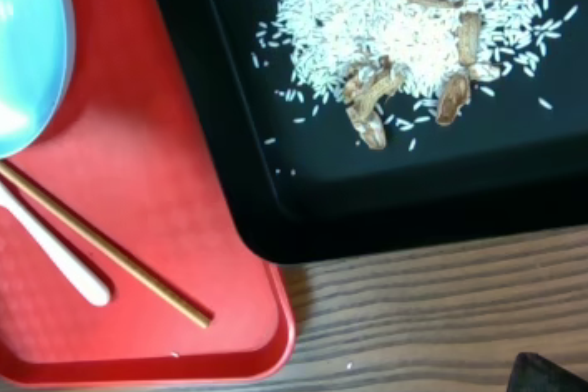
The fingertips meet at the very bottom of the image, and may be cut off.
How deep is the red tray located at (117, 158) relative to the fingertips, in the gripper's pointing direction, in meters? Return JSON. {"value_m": 0.251}
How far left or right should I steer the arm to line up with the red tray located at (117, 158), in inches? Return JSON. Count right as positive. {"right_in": -3.4}
